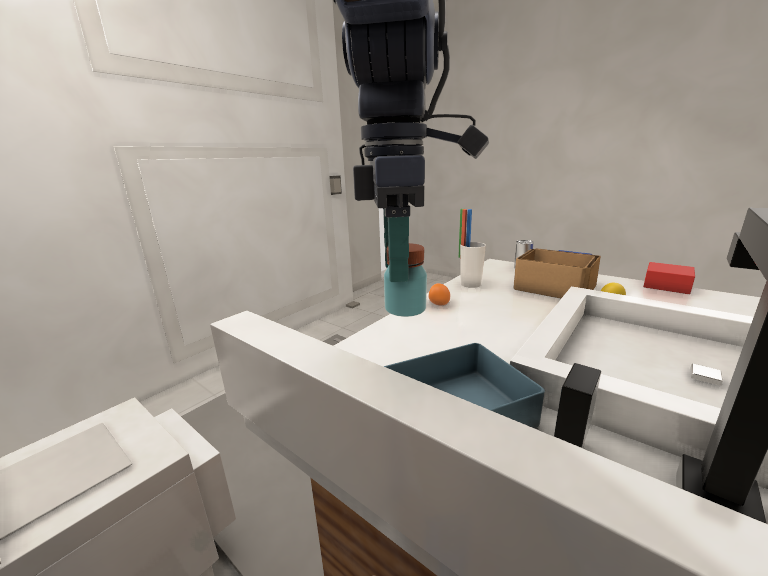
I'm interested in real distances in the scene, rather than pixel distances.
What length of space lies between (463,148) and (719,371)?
551 millimetres

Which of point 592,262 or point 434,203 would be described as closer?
point 592,262

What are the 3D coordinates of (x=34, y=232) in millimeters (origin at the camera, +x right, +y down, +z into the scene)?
(-1469, -233, 1471)

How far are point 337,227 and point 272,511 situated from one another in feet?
6.671

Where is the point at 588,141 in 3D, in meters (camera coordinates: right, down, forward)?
(1.550, -1.111, 2.654)

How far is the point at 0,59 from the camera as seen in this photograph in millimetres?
1314

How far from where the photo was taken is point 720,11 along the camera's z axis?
6.792 ft

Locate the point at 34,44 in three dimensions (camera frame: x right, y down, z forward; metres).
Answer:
(-1.371, -0.955, 1.373)

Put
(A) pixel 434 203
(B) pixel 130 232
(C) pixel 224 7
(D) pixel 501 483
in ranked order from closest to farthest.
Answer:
(D) pixel 501 483 → (B) pixel 130 232 → (C) pixel 224 7 → (A) pixel 434 203

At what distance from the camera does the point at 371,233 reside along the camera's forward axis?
3474mm

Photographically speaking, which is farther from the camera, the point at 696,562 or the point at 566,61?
the point at 566,61

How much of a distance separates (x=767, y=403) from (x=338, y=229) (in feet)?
8.838

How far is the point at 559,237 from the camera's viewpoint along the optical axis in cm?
297.3

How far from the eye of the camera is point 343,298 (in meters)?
3.038

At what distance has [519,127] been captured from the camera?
115.05 inches

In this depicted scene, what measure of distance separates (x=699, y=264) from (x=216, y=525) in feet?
10.427

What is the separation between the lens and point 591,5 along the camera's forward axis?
242.1 cm

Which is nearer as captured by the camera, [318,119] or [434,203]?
[318,119]

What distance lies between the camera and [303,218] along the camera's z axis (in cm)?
253.2

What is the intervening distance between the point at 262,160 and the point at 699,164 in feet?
9.351

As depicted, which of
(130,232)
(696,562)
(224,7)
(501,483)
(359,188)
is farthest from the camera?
(224,7)

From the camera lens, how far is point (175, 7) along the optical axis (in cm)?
169.9

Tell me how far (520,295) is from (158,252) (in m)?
1.809
